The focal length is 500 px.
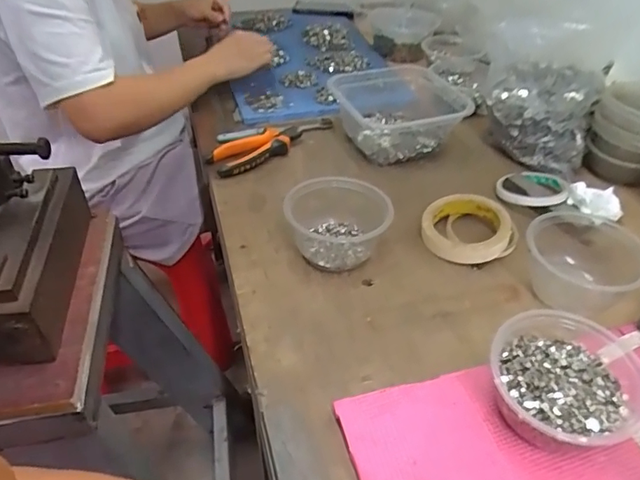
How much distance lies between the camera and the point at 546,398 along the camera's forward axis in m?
0.372

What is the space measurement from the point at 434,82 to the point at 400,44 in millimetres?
156

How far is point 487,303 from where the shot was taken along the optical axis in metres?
0.518

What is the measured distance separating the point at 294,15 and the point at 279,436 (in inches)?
39.05

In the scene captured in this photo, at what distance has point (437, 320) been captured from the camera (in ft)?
1.631

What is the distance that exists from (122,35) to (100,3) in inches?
4.59

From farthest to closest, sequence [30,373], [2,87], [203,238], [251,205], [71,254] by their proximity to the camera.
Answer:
[203,238] > [2,87] > [251,205] > [71,254] > [30,373]

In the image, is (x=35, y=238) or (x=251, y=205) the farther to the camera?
(x=251, y=205)

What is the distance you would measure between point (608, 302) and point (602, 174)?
0.882 ft

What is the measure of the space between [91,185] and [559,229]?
0.727m

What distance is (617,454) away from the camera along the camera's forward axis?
1.271 feet

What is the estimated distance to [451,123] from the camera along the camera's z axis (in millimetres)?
690

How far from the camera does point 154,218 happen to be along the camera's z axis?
912 millimetres

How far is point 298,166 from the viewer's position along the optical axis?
0.680m

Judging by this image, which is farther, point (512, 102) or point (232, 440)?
point (232, 440)

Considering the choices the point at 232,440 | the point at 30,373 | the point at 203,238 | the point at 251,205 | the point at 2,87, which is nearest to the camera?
the point at 30,373

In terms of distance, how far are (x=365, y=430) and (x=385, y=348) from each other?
0.094 m

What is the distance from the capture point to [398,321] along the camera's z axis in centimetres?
49.5

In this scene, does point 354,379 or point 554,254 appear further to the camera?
point 554,254

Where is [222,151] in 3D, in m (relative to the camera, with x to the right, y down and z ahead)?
(-0.136, -0.123, 0.695)

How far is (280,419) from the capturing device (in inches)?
16.44

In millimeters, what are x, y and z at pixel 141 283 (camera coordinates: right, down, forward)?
(-271, 65, 757)

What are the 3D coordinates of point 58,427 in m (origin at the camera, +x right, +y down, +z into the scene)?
(-0.256, 0.184, 0.488)
